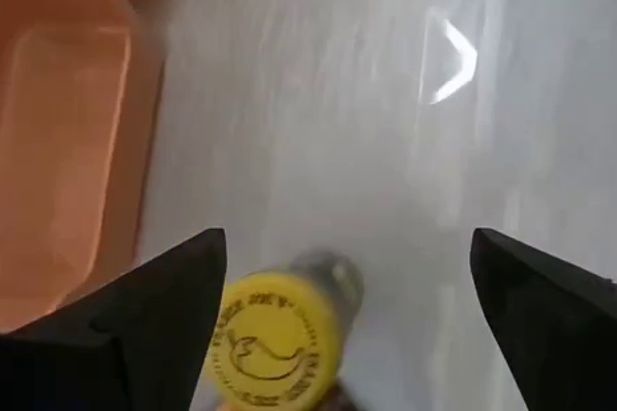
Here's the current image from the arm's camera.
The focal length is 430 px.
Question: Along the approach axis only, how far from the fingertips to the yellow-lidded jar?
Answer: For the fingertips to be even with the yellow-lidded jar, the arm must advance 2.4 centimetres.

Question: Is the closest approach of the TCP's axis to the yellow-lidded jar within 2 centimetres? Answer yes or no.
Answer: no

